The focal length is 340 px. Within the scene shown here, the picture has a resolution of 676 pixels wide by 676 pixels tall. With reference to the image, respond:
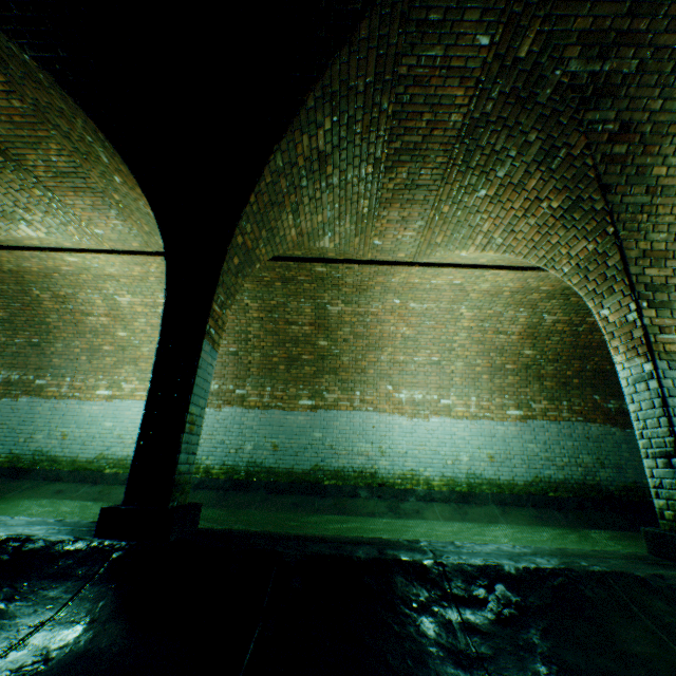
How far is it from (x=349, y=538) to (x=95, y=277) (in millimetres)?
7770

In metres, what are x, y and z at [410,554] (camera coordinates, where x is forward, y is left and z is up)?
(2.80, -0.60, -1.79)

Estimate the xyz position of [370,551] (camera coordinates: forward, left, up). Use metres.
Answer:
(2.80, -0.27, -1.77)

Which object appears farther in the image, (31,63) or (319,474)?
(319,474)

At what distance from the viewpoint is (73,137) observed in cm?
420

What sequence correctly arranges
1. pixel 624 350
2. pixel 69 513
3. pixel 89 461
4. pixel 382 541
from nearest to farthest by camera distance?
pixel 382 541
pixel 624 350
pixel 69 513
pixel 89 461

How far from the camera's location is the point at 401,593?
2357 millimetres

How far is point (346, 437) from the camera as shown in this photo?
26.1 feet

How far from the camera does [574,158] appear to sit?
358 cm

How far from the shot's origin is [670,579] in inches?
101

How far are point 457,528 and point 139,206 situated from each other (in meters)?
7.67

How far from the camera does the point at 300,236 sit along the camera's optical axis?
500cm

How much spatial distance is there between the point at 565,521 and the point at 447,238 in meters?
6.18

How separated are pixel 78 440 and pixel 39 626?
7463 millimetres

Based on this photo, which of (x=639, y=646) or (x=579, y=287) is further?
(x=579, y=287)

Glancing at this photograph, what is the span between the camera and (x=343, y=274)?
6820mm

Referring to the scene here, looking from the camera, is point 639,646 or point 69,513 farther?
point 69,513

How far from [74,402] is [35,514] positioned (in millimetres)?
2851

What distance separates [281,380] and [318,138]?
5.76m

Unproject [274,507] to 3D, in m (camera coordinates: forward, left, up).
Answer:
(6.88, 1.30, -3.45)

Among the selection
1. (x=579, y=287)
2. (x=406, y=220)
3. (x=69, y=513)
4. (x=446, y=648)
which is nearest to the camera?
(x=446, y=648)

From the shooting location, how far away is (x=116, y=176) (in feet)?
15.1

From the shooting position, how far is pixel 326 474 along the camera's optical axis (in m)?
7.69
